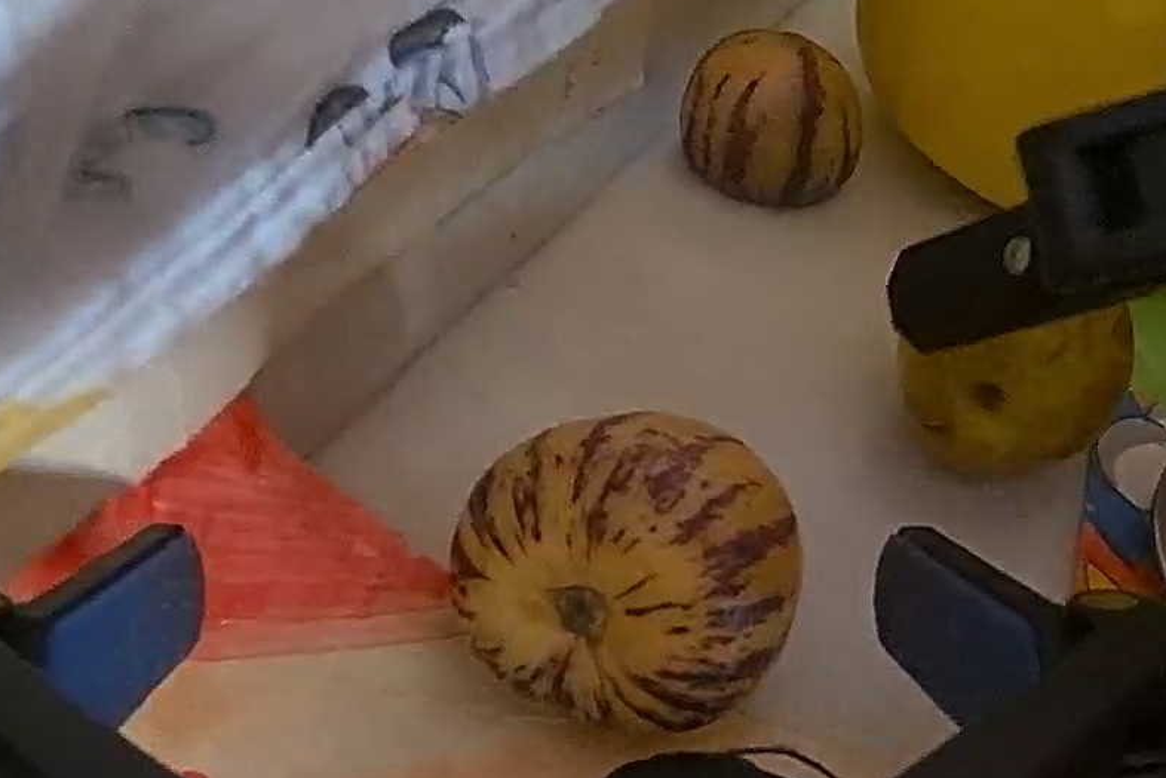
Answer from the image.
Operator: vertically in the picture, does the yellow bowl seen at column 994, row 20 go down or up to reach the striped fruit seen at column 623, row 563?
Robot: down
Operator: Which is it in the photo: is the yellow bowl seen at column 994, row 20 to the left or to the right of the striped fruit seen at column 623, row 563?
Robot: right
Operator: To end up at the yellow bowl seen at column 994, row 20, does the striped fruit seen at column 623, row 563 have to move farther from the camera or closer to it?
Robot: farther
Operator: Hey, quick question: would the striped fruit seen at column 623, row 563 be narrow enough for the gripper if the fingers open to 120 mm? True or false?
Robot: true
